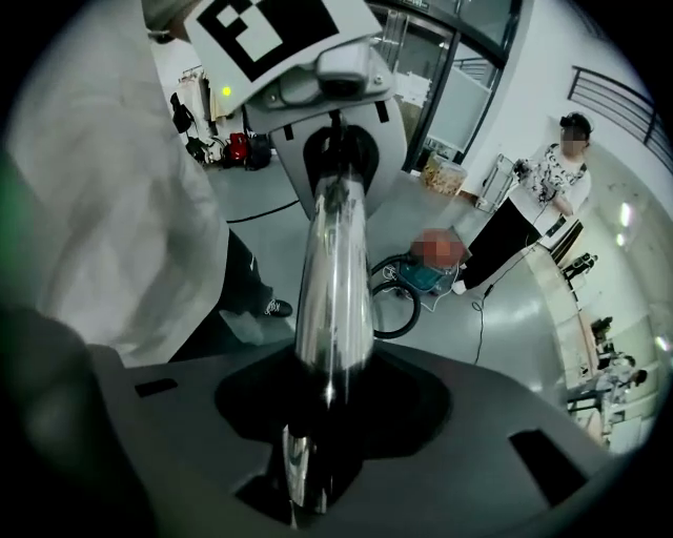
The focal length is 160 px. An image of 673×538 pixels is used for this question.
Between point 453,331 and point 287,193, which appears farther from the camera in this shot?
point 287,193

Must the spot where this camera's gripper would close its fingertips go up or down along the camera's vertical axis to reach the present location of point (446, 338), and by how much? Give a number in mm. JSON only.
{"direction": "down", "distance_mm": 482}

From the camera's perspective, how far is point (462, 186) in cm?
224.7

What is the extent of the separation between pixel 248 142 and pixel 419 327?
2815 millimetres

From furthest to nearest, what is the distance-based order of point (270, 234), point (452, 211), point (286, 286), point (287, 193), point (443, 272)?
point (452, 211) > point (287, 193) > point (270, 234) > point (286, 286) > point (443, 272)

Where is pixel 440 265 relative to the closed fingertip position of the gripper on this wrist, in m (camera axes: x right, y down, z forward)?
(0.635, -0.038, 0.713)

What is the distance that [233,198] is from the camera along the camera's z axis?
1.50 m

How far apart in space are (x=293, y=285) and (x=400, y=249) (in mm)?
945

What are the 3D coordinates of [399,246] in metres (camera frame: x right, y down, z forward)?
(0.604, -0.147, 1.361)

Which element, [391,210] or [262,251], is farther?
[391,210]

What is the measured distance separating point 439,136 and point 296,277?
121.57 inches

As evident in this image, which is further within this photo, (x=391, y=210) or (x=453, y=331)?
(x=391, y=210)

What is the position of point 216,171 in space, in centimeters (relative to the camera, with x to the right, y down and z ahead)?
(-171.3, -134.8, 185.9)

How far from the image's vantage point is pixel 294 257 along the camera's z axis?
1155mm

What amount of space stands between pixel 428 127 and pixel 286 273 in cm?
288.9

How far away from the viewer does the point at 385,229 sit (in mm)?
1466

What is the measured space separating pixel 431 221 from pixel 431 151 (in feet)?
5.16

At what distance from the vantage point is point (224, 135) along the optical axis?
171.0 centimetres

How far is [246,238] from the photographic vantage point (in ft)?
3.97

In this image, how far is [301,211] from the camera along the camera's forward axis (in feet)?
4.82

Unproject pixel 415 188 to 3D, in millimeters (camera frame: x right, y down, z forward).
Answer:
(1293, -1141, 2154)

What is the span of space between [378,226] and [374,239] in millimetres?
190

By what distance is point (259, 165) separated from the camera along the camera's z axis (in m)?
1.90

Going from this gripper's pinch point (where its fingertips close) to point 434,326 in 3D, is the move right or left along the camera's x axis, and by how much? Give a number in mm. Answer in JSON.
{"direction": "right", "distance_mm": 729}

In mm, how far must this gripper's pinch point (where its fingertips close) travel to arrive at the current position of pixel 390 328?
977

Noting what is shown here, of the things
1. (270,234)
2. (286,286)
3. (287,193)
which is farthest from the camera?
(287,193)

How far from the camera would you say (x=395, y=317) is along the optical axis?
3.200ft
